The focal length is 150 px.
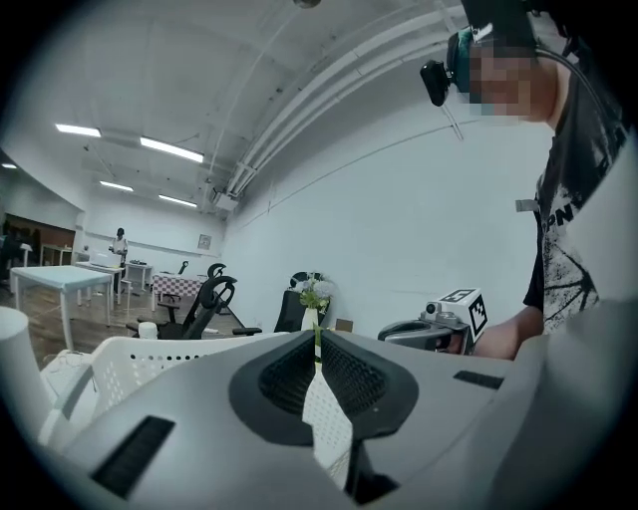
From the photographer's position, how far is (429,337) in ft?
0.54

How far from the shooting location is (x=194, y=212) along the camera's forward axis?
4726 mm

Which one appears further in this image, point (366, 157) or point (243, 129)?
point (243, 129)

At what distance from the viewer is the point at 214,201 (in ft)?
12.52

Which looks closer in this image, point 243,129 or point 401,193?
point 401,193

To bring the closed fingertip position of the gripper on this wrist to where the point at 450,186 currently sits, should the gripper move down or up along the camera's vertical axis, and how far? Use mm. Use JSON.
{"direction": "up", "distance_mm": 458}

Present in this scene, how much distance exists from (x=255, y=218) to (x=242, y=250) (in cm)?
84.3

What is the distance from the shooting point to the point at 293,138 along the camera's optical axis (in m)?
2.37

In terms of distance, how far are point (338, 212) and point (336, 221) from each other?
82 millimetres

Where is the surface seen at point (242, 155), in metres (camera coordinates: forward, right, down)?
(2.497, -1.512, -2.008)

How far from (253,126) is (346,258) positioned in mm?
2914

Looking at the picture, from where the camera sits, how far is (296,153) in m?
2.13

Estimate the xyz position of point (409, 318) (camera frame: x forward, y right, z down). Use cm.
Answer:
(73.8, 51.0, 35.1)

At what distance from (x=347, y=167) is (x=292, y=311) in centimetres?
139.8

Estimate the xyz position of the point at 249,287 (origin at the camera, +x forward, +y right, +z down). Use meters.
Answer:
(2.564, -1.247, 0.571)

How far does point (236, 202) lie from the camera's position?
3.83 metres

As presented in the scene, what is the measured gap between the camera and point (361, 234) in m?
1.08

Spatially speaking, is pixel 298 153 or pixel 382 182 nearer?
pixel 382 182

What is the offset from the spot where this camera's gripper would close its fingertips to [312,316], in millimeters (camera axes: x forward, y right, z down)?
(502, -33, 203)

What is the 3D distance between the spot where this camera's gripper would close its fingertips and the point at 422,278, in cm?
84.5

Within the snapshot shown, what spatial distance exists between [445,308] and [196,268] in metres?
6.85

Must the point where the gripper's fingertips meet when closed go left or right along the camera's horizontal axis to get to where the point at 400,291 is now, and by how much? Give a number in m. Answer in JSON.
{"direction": "right", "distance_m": 0.472}

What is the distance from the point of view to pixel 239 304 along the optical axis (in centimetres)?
291.0

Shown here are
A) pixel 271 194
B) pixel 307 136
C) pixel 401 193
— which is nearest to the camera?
pixel 401 193

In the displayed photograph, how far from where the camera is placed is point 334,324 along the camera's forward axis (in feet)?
3.65

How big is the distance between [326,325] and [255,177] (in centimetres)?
411.5

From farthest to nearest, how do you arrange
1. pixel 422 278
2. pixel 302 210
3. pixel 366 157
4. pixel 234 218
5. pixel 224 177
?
pixel 234 218, pixel 224 177, pixel 302 210, pixel 366 157, pixel 422 278
